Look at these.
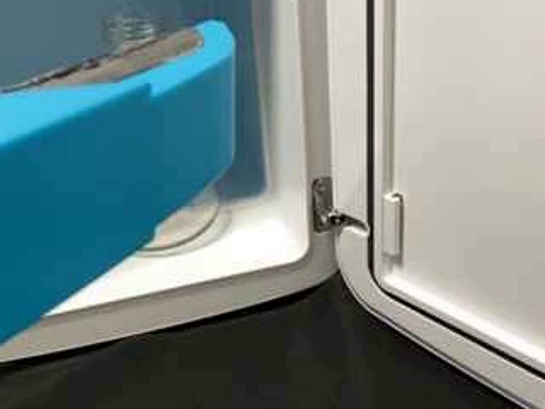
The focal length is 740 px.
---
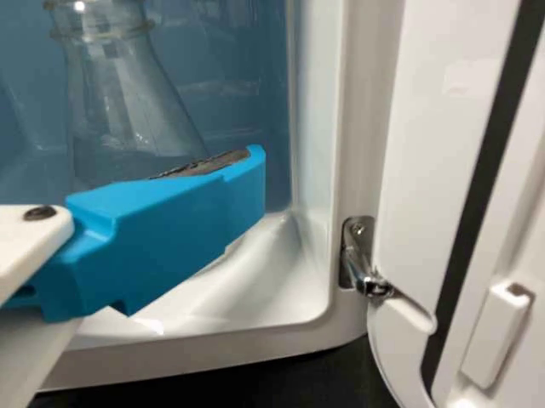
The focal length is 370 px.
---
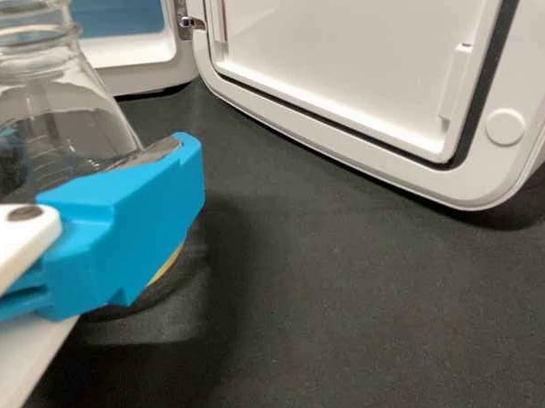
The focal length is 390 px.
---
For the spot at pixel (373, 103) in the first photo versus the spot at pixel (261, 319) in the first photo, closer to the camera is the spot at pixel (373, 103) in the first photo.
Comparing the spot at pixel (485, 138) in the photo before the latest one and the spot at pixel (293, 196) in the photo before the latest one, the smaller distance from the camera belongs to the spot at pixel (485, 138) in the photo before the latest one.
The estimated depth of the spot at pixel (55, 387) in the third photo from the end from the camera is 401mm.
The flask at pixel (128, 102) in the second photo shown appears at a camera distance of 154mm.
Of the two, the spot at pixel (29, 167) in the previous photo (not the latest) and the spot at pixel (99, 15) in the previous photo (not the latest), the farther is the spot at pixel (29, 167) in the previous photo (not the latest).
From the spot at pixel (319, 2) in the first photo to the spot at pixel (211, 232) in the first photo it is 171mm.
